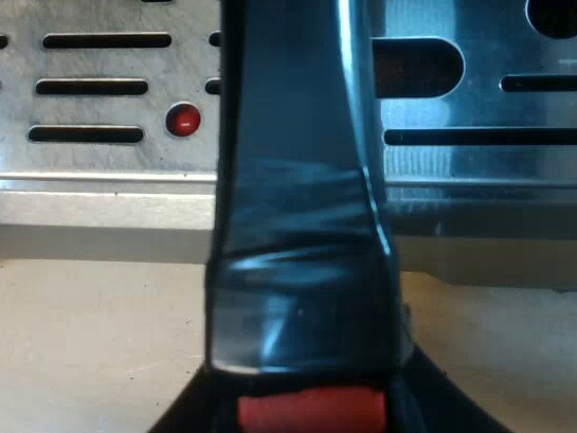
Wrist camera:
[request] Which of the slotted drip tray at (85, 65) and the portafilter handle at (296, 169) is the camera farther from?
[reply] slotted drip tray
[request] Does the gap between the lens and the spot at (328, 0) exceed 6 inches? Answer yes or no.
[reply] No.
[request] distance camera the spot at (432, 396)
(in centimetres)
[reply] 8.1
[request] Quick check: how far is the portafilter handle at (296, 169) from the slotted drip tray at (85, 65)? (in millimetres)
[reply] 143
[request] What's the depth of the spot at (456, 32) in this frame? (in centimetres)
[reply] 19.0
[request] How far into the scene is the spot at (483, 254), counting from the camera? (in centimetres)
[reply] 18.8
